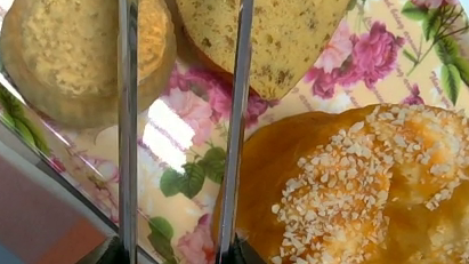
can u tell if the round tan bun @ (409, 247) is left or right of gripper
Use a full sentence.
With respect to the fingers, the round tan bun @ (409, 247) is located on the right.
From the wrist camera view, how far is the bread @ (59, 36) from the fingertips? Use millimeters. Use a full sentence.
The gap from the gripper tips to the bread @ (59, 36) is around 84 mm.
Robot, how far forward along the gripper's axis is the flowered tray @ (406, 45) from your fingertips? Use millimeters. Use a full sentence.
Looking down the gripper's axis, the fingertips are behind the flowered tray @ (406, 45) by 145 mm.
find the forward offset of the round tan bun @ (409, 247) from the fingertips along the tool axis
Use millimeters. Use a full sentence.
Measured along the approach axis, the fingertips are short of the round tan bun @ (409, 247) by 24 mm.
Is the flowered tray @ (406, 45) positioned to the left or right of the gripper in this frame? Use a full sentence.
The flowered tray @ (406, 45) is positioned to the gripper's right.
